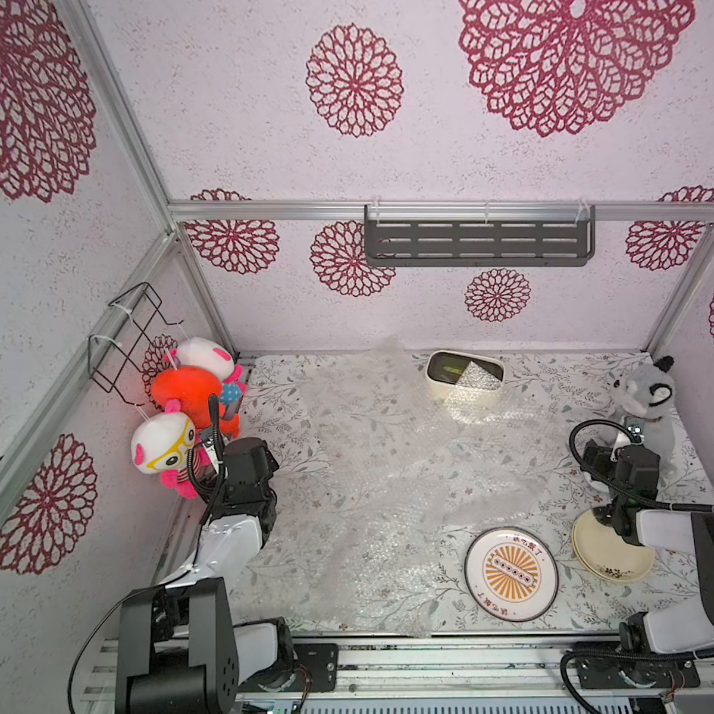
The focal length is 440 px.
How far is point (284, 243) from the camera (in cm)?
102.4
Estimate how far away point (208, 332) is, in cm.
117.5
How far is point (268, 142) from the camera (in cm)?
85.5
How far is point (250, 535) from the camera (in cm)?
62.3
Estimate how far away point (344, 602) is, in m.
0.815
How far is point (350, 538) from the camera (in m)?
0.903
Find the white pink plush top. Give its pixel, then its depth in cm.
(198, 351), 95.9 cm
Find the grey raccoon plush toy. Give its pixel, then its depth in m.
(643, 398), 0.895 m
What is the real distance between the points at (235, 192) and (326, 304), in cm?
32.4
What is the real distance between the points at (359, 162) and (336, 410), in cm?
56.0
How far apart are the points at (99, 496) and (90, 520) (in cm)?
4.2
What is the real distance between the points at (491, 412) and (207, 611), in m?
0.781
